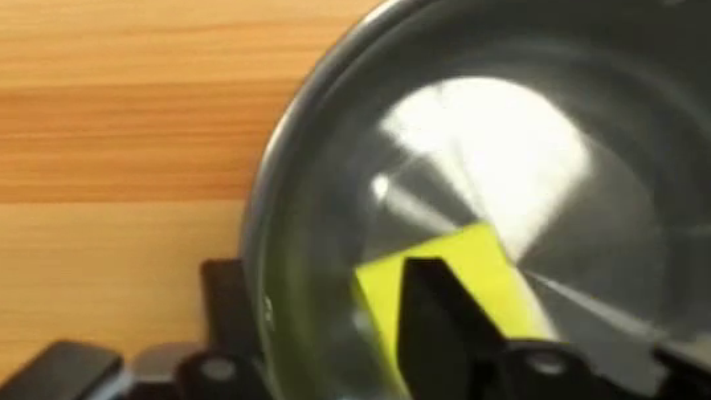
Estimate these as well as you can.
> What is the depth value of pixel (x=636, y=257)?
23.7 centimeters.
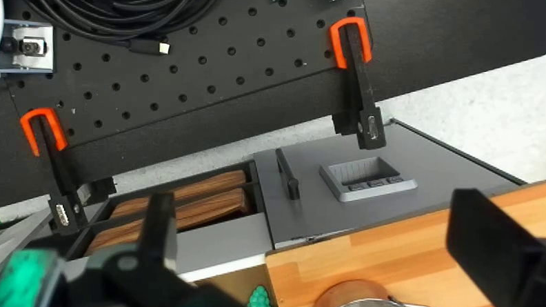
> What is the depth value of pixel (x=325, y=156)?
97.6 centimeters.
